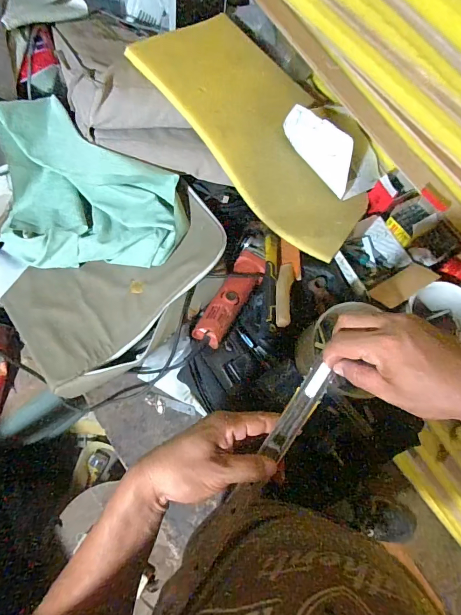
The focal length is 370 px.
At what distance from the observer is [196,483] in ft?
1.032

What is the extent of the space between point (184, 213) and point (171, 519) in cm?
55.7

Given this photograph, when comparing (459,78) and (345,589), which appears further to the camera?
(459,78)

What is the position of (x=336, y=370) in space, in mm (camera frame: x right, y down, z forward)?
(99, 58, 344)

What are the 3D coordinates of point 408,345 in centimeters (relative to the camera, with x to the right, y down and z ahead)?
(13.7, 2.9, 28.4)

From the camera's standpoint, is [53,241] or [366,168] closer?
[53,241]

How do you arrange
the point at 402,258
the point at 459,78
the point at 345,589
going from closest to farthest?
the point at 345,589 < the point at 459,78 < the point at 402,258

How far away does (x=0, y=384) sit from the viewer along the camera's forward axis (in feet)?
3.167

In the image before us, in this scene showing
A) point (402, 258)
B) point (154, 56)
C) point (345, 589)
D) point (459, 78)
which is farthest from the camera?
point (402, 258)

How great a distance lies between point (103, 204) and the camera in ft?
2.395

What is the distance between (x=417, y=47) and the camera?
607 mm

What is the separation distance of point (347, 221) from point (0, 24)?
2.304ft

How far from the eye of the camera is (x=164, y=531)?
65.0 centimetres

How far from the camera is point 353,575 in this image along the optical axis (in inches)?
12.58

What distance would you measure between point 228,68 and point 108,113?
0.270 m

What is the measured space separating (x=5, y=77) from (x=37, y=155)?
130mm

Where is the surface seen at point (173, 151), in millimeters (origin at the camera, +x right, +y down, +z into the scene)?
(-104, -287, 679)

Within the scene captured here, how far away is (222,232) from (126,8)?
2.173 ft

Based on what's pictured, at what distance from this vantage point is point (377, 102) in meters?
0.732

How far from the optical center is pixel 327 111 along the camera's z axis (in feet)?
2.487

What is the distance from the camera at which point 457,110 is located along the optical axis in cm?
61.2

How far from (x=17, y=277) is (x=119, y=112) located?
14.66 inches

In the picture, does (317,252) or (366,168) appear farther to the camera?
(366,168)
